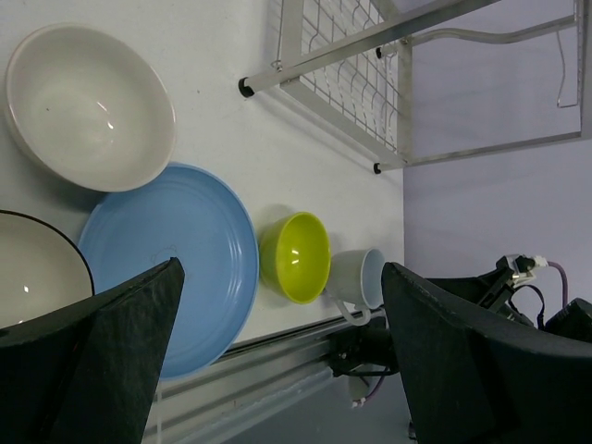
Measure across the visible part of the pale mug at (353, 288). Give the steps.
True size ~ 11.0 cm
Opposite edges: (352, 323), (356, 250)
Apparent size = sqrt((356 - 352)**2 + (323 - 250)**2) = 73 px
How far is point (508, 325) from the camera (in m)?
0.083
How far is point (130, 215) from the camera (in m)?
0.324
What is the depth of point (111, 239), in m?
0.309
